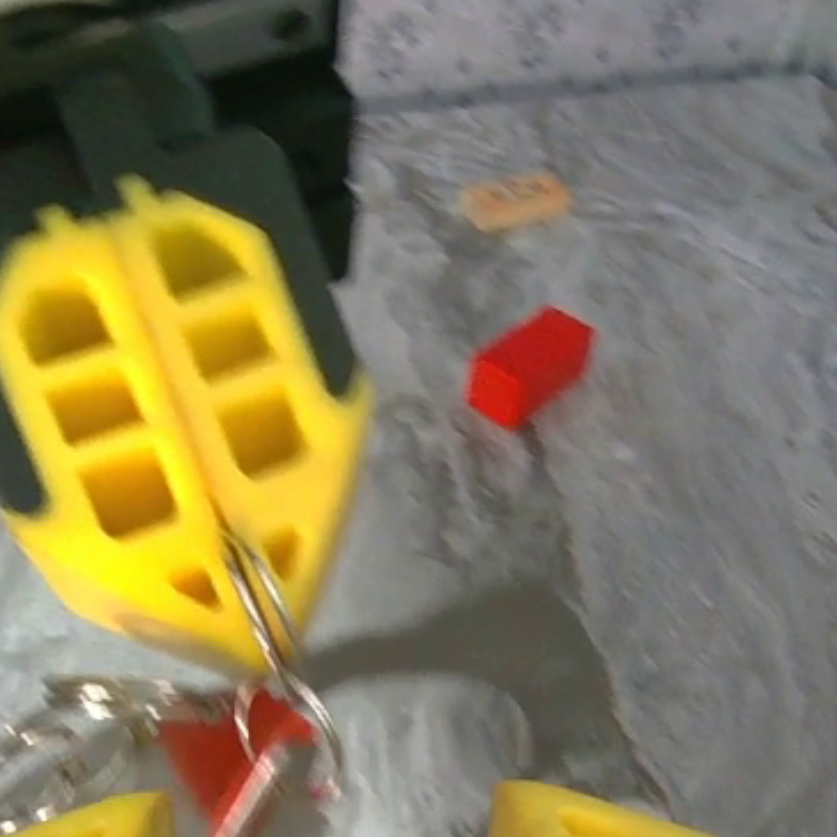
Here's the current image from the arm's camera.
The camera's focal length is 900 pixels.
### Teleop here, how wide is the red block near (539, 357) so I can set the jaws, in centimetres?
3.6 cm

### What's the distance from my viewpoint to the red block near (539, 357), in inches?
16.5 in

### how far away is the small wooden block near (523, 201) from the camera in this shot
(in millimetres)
551 mm

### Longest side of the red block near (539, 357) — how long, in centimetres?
6.7 cm

